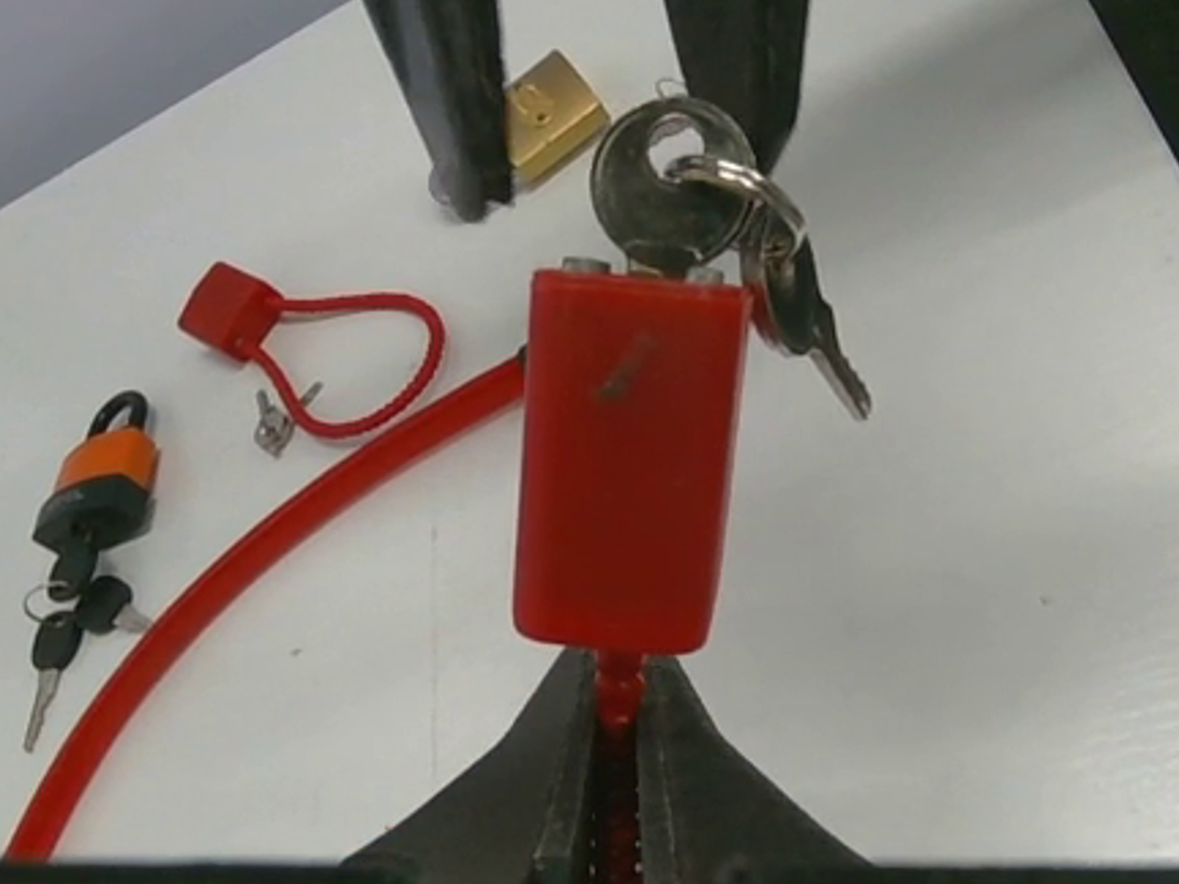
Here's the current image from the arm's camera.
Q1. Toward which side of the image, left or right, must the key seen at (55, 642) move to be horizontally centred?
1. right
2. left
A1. 1

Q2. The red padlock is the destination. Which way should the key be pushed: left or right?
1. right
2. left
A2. 1

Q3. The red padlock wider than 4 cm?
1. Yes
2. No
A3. 2

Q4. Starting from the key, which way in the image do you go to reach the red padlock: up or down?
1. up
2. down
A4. 1

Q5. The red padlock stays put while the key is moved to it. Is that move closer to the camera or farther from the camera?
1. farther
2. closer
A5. 2

